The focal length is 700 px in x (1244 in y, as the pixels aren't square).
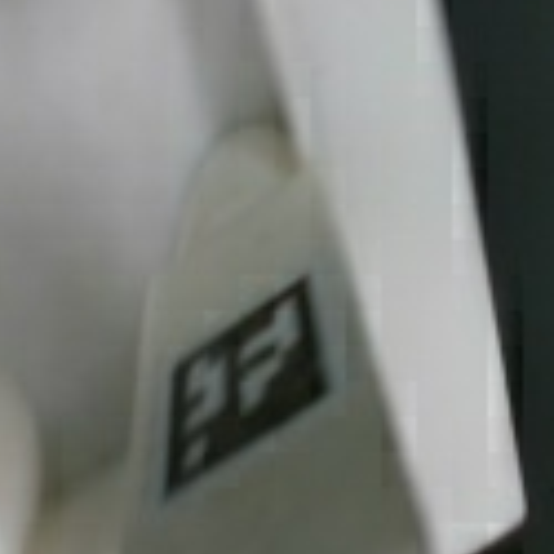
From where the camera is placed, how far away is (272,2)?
112 mm

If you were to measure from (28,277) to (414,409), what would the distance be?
79mm

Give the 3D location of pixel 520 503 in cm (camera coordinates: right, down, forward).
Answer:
(4.5, 2.4, 13.2)

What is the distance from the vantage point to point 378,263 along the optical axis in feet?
0.397

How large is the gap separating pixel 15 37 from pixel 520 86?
100mm

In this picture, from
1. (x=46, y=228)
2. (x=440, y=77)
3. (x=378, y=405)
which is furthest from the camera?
(x=46, y=228)

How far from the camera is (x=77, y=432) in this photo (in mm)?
150

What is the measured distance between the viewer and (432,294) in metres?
0.123

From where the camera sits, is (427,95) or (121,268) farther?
(121,268)

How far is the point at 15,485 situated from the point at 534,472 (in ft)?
0.378

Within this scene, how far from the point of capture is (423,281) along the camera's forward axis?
122 millimetres

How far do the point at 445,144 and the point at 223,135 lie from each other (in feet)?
0.145

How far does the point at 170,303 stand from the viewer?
0.107m

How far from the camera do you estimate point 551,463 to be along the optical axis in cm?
16.5

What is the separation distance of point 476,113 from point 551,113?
1.6cm

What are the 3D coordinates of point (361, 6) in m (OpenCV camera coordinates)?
(0.013, -0.024, 0.113)

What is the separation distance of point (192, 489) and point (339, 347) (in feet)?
0.064

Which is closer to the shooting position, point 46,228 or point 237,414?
point 237,414

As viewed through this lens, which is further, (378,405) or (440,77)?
(440,77)

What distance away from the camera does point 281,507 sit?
71mm

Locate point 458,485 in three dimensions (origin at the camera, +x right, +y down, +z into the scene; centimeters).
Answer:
(3.4, 2.2, 13.0)

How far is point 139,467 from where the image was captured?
0.085 metres

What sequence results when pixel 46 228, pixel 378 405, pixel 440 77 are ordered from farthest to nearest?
pixel 46 228 → pixel 440 77 → pixel 378 405
